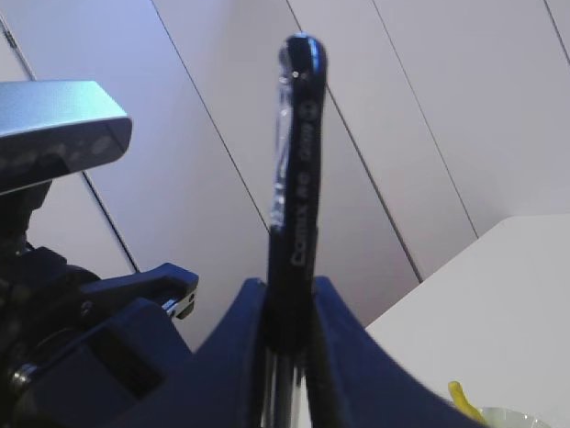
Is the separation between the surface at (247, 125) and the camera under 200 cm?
Yes

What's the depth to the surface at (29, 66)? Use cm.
123

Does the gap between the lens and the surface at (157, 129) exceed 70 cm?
Yes

